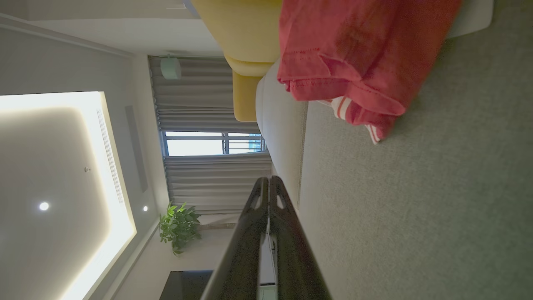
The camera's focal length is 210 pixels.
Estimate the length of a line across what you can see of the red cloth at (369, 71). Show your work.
True size ≈ 10.0 cm
Endpoints: (278, 71), (429, 71)
Size in the image = 429 − 278 = 151 px
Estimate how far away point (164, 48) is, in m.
2.648
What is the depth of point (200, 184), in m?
4.052
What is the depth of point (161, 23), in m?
1.637
